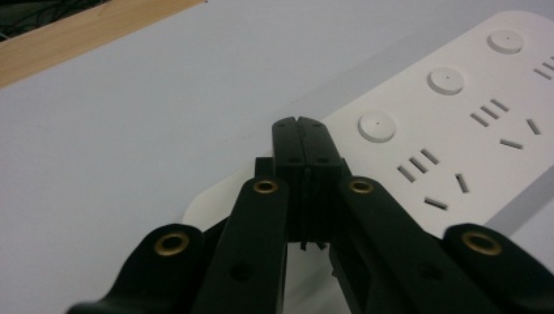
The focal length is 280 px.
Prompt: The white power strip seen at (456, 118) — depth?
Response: 12.0 cm

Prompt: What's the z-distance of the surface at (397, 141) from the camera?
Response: 11.7 cm

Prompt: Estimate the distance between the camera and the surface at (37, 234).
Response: 14.1 cm

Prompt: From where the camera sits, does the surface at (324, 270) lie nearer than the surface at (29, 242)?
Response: yes

